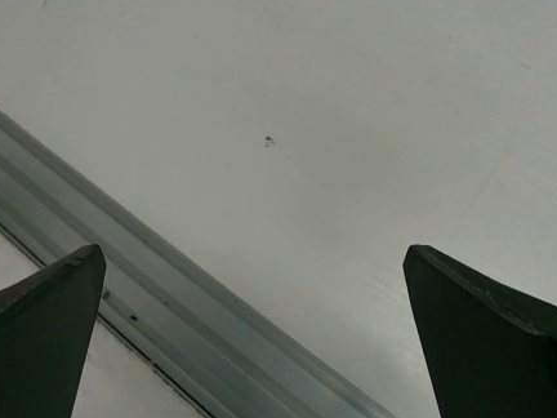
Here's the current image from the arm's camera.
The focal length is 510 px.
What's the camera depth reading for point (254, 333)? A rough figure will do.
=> Around 380 millimeters.
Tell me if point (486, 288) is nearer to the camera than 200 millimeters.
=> Yes.
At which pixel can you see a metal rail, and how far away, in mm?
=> (161, 341), 393 millimeters
